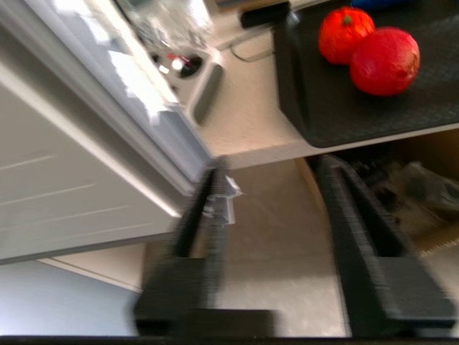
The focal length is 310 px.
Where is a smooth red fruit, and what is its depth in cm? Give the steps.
Position in the image: (384, 66)
Opposite edges: (354, 52), (417, 70)
Span in the image = sqrt((417 - 354)^2 + (70 - 52)^2) = 66 px
True span ≈ 8.0 cm
Distance = focal length * true span / span in the image = 310 * 8.0 / 66 = 37.6 cm
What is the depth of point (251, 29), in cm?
64.0
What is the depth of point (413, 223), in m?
0.992
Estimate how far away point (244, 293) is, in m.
1.173
